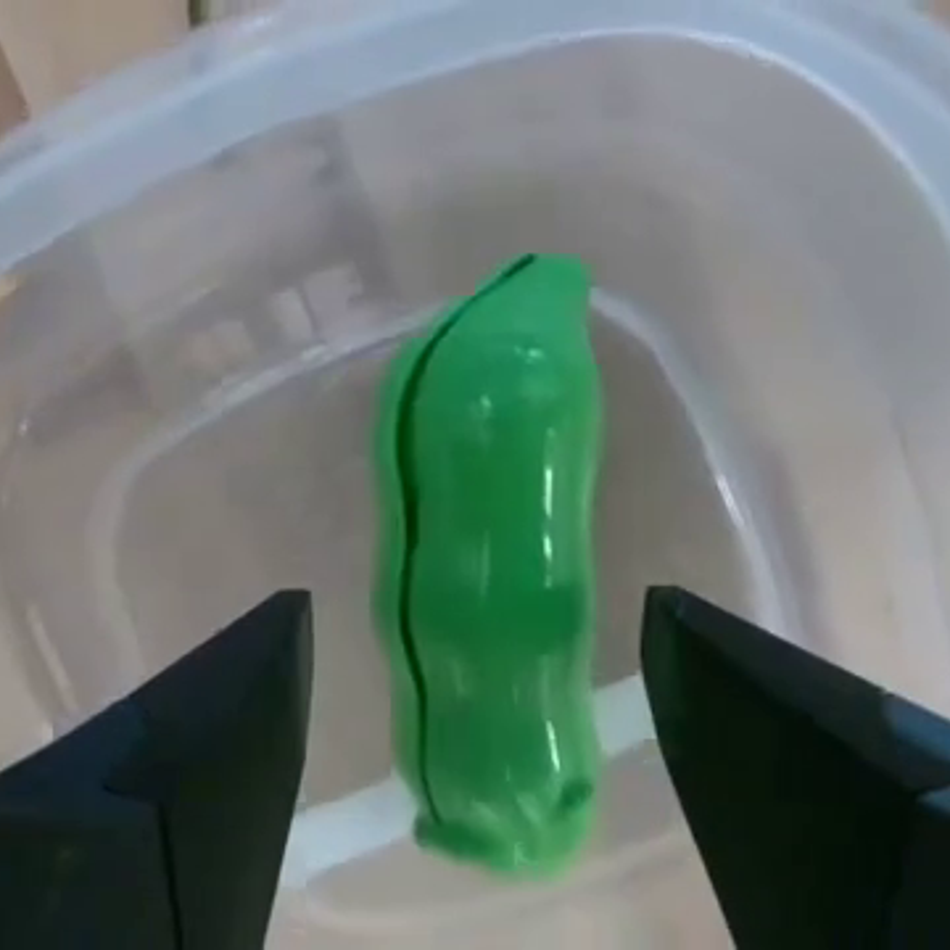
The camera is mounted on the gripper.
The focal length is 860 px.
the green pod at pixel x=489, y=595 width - 2.8 cm
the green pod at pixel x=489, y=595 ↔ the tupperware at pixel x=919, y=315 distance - 8.0 cm
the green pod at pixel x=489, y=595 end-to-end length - 7.8 cm
